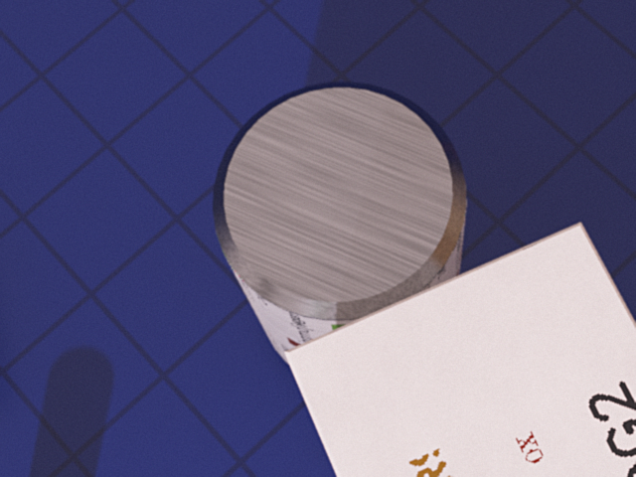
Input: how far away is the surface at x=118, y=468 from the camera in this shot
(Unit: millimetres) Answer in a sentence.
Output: The photo places the surface at x=118, y=468 at a depth of 419 mm.
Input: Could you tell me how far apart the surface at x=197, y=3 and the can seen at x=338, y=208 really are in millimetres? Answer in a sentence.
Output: The direct distance between the surface at x=197, y=3 and the can seen at x=338, y=208 works out to 186 mm.
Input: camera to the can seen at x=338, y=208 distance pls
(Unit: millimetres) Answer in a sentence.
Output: The can seen at x=338, y=208 has a depth from the camera of 326 mm.
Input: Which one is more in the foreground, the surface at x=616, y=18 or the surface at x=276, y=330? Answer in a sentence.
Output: In the depth comparison of the surface at x=616, y=18 and the surface at x=276, y=330, the closer one is the surface at x=276, y=330.
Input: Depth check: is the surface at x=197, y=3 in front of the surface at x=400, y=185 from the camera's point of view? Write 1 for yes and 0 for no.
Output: 0
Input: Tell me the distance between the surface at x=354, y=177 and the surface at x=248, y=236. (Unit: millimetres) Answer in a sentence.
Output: The Euclidean distance from the surface at x=354, y=177 to the surface at x=248, y=236 measures 35 mm.
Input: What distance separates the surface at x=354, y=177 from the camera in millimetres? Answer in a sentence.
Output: Looking through the camera, the surface at x=354, y=177 is about 329 mm away.
